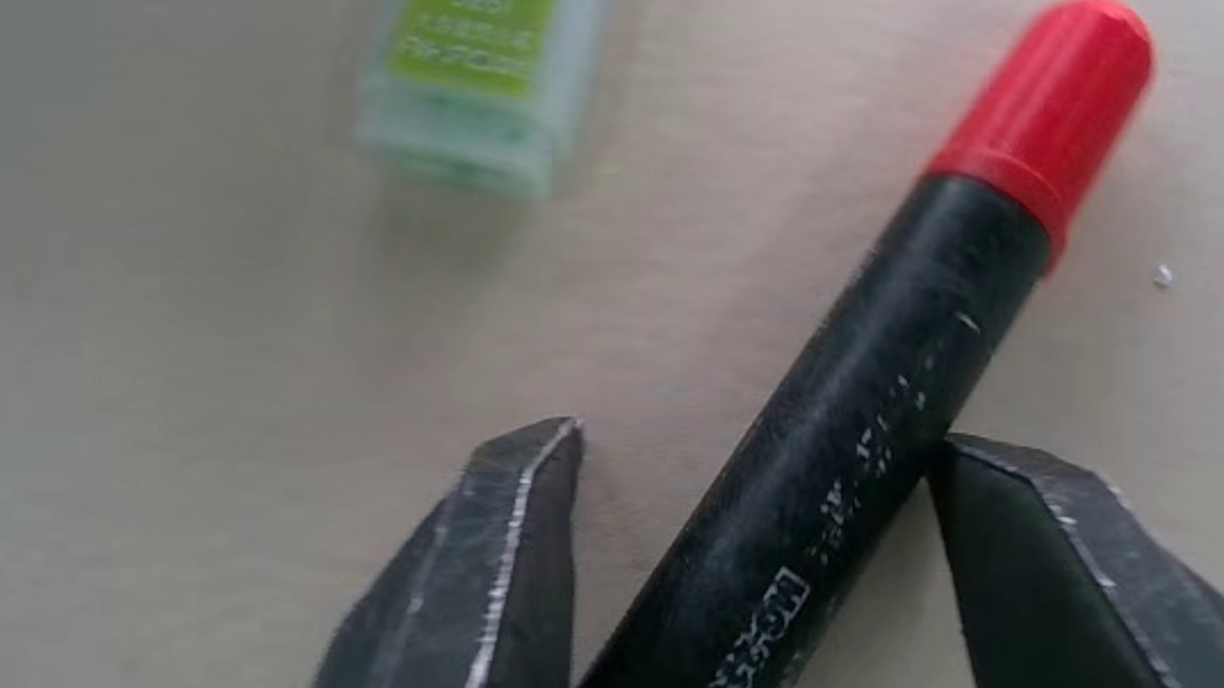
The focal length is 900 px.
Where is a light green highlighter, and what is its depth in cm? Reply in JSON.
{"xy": [477, 71], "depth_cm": 10.2}
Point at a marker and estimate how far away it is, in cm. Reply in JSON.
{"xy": [700, 664], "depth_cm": 8.5}
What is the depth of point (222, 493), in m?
0.10
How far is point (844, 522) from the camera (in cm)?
8.9
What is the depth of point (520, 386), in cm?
10.7
